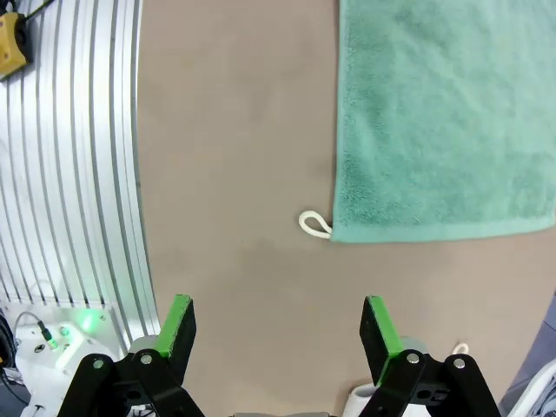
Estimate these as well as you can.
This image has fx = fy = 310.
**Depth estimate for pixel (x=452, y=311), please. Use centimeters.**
33.2 centimeters from the camera.

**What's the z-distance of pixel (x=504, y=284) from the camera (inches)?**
Somewhere near 13.3 inches.

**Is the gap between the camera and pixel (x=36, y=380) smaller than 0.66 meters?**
yep

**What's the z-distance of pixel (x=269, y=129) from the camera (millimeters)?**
The camera is 243 millimeters from pixel (x=269, y=129).

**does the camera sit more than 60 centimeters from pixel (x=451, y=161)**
nope

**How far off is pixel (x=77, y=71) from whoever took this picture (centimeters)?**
The depth is 31.6 centimeters.

